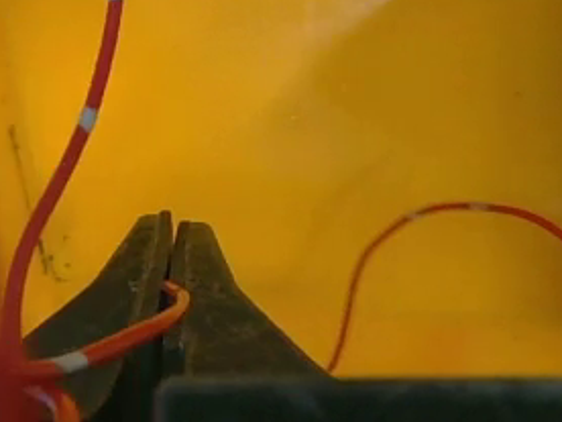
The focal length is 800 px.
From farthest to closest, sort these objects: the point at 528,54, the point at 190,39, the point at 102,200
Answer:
the point at 102,200
the point at 190,39
the point at 528,54

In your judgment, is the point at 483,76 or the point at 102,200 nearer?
the point at 483,76

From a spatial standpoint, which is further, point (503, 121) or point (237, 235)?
point (237, 235)

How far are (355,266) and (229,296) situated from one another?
98 millimetres

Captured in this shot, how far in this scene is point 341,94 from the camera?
180 mm

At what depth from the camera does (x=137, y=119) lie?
0.196 meters

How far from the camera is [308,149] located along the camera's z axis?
188 millimetres

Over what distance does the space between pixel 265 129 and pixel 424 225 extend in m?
0.043

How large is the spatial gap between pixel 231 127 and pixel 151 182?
2.8cm

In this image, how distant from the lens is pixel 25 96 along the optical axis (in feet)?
0.667

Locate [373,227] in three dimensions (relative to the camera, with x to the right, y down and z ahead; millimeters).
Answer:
(21, 3, 191)

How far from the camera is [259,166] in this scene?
0.193 m

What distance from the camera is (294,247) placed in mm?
200

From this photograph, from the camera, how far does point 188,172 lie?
0.654ft

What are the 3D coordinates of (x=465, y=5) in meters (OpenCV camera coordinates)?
(0.037, -0.042, 0.163)

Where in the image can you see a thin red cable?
[102, 51]

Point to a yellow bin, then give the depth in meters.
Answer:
(467, 51), 0.167 meters

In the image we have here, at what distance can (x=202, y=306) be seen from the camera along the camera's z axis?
99 millimetres

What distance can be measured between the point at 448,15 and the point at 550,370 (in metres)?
0.081
